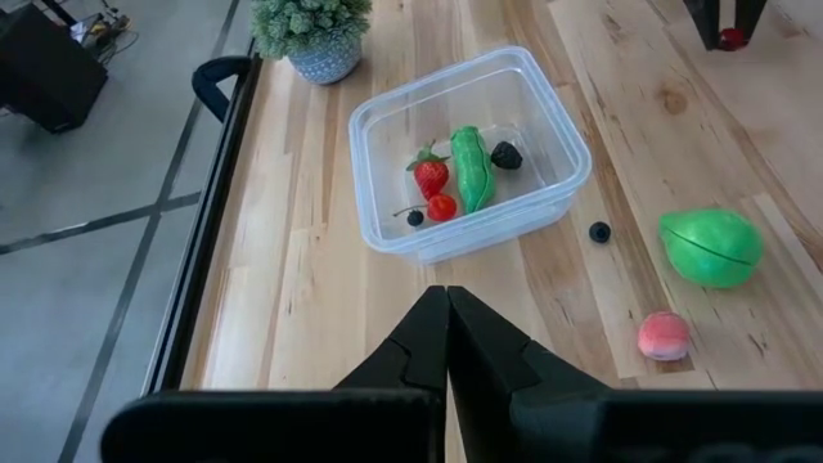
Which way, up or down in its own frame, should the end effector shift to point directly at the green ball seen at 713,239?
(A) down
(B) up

A

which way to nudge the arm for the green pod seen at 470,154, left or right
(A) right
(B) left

A

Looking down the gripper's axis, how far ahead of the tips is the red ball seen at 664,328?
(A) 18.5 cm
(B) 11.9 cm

B

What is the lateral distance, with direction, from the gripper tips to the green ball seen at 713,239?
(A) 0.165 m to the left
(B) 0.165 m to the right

B

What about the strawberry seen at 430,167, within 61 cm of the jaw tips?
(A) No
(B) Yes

B

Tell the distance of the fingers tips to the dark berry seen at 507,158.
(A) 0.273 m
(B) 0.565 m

A

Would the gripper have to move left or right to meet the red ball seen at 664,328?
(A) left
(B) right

B

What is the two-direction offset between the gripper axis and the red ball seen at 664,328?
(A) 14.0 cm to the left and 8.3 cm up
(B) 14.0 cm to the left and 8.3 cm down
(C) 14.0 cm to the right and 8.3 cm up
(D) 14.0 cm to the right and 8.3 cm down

D

